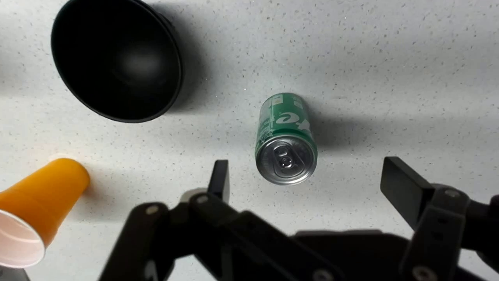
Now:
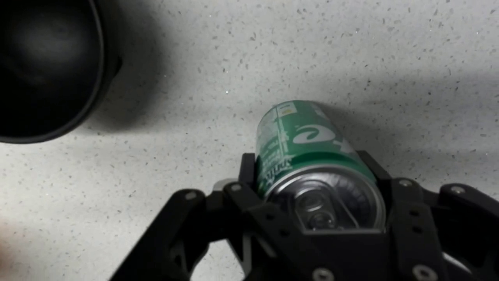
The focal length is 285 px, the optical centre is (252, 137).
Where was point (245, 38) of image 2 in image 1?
[257, 57]
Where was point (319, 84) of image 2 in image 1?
[303, 85]
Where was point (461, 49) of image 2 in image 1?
[394, 65]
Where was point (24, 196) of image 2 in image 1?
[113, 152]
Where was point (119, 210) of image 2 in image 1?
[173, 163]
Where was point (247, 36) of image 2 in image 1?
[258, 56]
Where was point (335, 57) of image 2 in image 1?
[314, 69]
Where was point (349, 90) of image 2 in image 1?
[323, 89]
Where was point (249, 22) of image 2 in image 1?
[259, 47]
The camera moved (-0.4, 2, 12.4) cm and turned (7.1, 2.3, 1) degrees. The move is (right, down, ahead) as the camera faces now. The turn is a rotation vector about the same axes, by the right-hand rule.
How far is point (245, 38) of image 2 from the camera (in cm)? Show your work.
In image 1: (257, 57)
Lens distortion: small
Corrected for the turn = (257, 57) rotated by (-7.1, -2.3, -1) degrees = (245, 94)
Parallax in y = 94 - 38 = 56 px
Pixels from centre = 94 - 137 = -43 px
Depth = (focal length × move down - pixels from centre × move ahead) / parallax = (285 × 2 - (-43) × 12.4) / 56 = (570 - (-533.2)) / 56 = 1103.2 / 56 = 19.7 cm
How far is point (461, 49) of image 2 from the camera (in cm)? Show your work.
In image 1: (394, 65)
Lens distortion: small
Corrected for the turn = (394, 65) rotated by (-7.1, -2.3, -1) degrees = (376, 100)
Parallax in x = 376 - 461 = -85 px
Pixels from centre = 376 - 252 = 124 px
Depth = (focal length × move right - pixels from centre × move ahead) / parallax = (285 × (-0.4) - 124 × 12.4) / (-85) = (-114 - 1537.6) / (-85) = -1651.6 / (-85) = 19.4 cm
